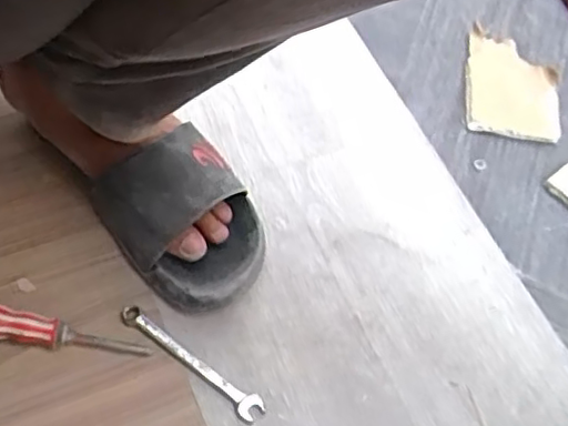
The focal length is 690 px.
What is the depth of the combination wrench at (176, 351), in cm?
56.1
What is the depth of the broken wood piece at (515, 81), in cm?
68.8
